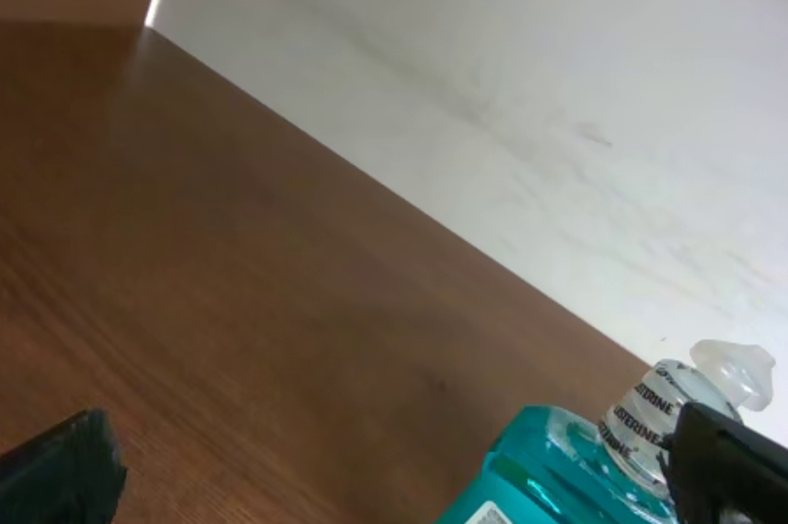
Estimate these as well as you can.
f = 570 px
Does aligning the hand with the blue bottle near 567,491 involve moving right? True or false?
=> true
If the hand keeps moving straight where it points, how far until the fingertips are level with the blue bottle near 567,491 (cm)? Use a full sentence.
=> Looking down the gripper's axis, the fingertips are behind the blue bottle near 567,491 by 6.2 centimetres.
Up or down relative to the camera picture to get the arm pointing at the blue bottle near 567,491? Use a full sentence.
=> To line up on the blue bottle near 567,491, the camera view shows the gripper should go down.
